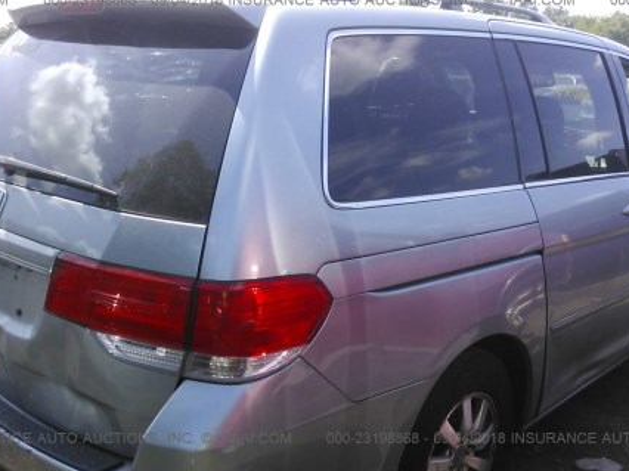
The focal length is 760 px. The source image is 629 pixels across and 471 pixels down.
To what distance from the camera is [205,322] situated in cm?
194

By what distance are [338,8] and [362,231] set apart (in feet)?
2.44

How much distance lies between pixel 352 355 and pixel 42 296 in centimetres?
93

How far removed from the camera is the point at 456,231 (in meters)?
2.50

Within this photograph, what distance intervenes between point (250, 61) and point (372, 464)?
1.25 m

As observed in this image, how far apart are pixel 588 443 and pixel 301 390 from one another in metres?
2.23

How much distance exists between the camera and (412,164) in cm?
249

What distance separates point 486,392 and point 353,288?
92 centimetres

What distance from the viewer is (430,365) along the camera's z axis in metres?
2.39

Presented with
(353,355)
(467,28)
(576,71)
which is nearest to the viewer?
(353,355)

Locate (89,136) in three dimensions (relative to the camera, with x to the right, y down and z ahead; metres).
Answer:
(-0.68, -0.30, 2.30)

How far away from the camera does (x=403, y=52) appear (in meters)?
2.60

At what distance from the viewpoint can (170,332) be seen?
77.6 inches

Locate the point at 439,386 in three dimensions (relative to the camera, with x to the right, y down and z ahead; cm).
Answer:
(41, 50, 250)

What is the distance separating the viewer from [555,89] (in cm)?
333

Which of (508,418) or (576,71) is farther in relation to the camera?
(576,71)

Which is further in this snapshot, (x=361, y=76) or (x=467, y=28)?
(x=467, y=28)

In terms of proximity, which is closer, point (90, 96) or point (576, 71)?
point (90, 96)

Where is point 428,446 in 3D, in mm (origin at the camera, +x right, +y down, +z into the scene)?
(380, 701, 2495)

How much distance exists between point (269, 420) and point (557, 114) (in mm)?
2023

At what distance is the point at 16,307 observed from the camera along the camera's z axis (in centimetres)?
233

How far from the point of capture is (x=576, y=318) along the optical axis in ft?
10.6

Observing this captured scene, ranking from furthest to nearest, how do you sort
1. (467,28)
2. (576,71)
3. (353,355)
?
(576,71) > (467,28) > (353,355)
